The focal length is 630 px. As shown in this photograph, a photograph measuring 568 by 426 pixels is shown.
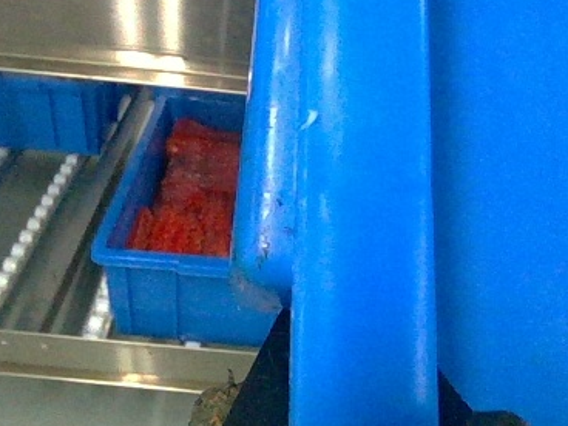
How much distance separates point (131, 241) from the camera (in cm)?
94.9

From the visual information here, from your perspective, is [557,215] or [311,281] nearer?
[311,281]

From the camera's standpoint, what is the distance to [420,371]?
0.08 metres

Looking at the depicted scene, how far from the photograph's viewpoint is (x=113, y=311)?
0.92 metres

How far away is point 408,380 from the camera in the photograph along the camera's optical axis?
0.07 metres

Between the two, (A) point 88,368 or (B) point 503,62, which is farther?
(A) point 88,368

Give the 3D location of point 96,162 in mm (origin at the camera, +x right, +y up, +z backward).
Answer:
(-389, 105, -1290)

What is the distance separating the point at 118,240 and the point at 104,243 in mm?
50

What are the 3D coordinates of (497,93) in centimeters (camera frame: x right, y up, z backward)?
(8.3, 4.7, -24.2)

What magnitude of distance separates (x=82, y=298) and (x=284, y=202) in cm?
100.3

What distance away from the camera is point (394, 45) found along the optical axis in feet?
0.24

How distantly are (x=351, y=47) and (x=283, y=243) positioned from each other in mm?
24

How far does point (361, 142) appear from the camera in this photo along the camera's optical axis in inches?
2.73

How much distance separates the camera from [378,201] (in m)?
0.07

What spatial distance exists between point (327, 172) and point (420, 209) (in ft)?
0.04

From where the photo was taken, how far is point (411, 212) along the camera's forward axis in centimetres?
6.8

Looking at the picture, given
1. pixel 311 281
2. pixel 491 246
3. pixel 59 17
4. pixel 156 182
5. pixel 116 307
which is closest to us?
pixel 311 281

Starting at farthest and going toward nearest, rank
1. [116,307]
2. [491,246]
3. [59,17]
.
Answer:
[116,307] → [59,17] → [491,246]

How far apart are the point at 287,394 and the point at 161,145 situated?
1.10 meters

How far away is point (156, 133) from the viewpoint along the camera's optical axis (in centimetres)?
111.1

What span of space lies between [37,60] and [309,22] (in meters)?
0.50

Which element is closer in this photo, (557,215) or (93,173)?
(557,215)

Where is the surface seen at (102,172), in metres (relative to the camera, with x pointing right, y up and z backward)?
(-0.364, 0.083, -1.252)
